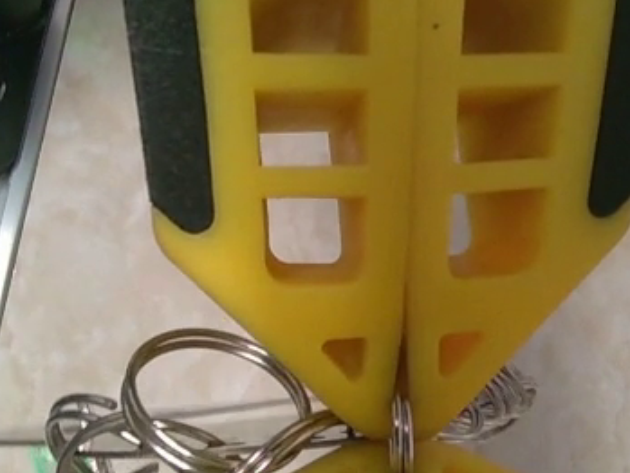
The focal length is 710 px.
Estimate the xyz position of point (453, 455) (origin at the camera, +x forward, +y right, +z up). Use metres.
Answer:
(0.084, 0.017, -0.026)

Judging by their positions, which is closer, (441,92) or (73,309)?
(441,92)

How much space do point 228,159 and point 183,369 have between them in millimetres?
339

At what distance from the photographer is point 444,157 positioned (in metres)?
0.071

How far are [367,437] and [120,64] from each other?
395 mm

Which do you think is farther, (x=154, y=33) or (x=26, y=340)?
(x=26, y=340)

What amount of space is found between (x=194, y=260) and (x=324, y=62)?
0.024 meters

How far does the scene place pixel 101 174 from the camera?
1.359 feet

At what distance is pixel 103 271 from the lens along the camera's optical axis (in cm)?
39.7

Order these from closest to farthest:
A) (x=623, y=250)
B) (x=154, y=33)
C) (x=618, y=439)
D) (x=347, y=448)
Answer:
(x=154, y=33), (x=347, y=448), (x=618, y=439), (x=623, y=250)

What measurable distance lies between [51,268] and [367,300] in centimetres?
34.2

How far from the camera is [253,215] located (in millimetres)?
72

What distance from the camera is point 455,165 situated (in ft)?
0.233

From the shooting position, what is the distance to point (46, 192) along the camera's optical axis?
0.400 m

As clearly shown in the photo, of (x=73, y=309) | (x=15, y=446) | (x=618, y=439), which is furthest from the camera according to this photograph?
(x=618, y=439)

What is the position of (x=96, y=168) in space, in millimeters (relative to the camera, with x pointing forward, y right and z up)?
(414, -121, 38)

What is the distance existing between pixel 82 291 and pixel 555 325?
30.7 cm

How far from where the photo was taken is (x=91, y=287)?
1.285ft

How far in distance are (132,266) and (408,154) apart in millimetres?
350

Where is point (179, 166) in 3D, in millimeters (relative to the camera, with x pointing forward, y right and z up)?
(70, -13, 7)

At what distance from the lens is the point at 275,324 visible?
78 millimetres

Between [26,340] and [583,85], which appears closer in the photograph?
[583,85]

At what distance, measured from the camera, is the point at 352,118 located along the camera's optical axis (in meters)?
0.072
